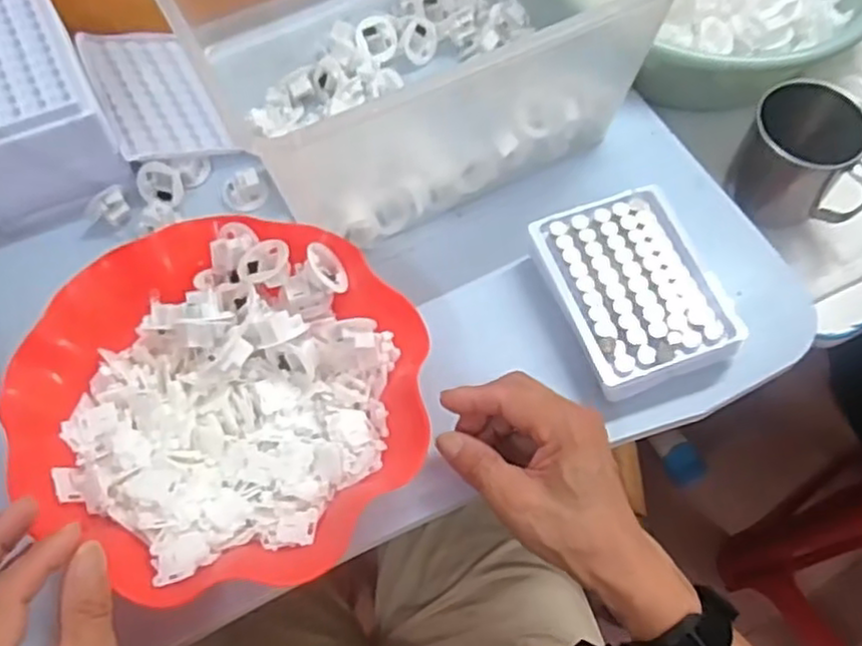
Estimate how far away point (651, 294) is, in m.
0.456
